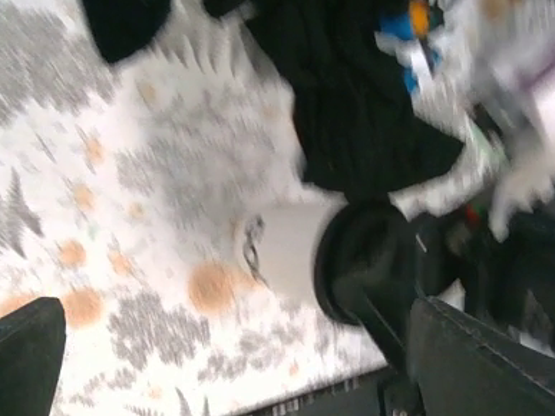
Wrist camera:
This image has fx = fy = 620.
- Distance between the surface at column 228, row 69 and the surface at column 296, row 217 please
Measure in centimetres.
- Around 15.9 centimetres.
- distance camera the surface at column 379, row 3
Measure in centimetres.
- Its depth is about 48.5 centimetres.
- Depth-wise, the surface at column 83, row 280 or the surface at column 528, row 283: which comes first?
- Closer: the surface at column 528, row 283
- If you stretched a string from the surface at column 379, row 3 straight to the surface at column 376, row 20, how long would it be (centimetres)?
- About 2.5 centimetres apart.
- Tell me the distance between the surface at column 528, row 283 and the surface at column 83, row 280. Measure in centimetres.
- Roughly 30.6 centimetres in a straight line.
